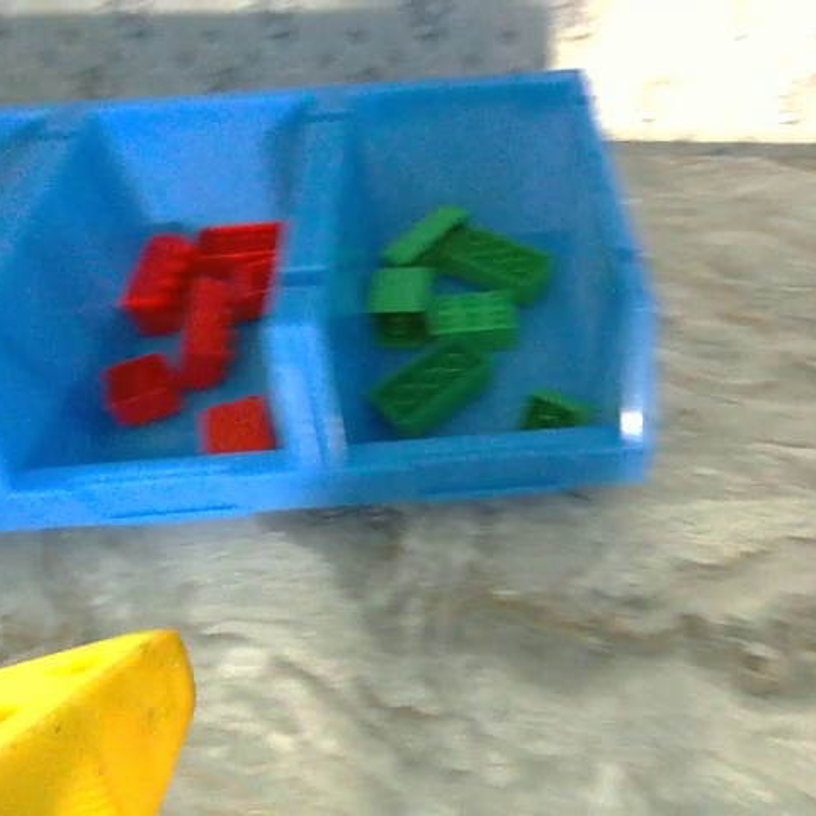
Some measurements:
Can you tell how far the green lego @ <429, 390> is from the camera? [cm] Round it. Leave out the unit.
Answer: 37
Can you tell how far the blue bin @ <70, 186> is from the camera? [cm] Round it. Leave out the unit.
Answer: 37
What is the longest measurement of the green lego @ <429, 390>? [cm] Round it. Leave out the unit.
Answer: 7
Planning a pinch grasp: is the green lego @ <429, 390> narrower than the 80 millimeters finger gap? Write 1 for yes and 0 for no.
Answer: 1
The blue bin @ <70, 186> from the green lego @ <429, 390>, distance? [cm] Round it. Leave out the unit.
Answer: 23
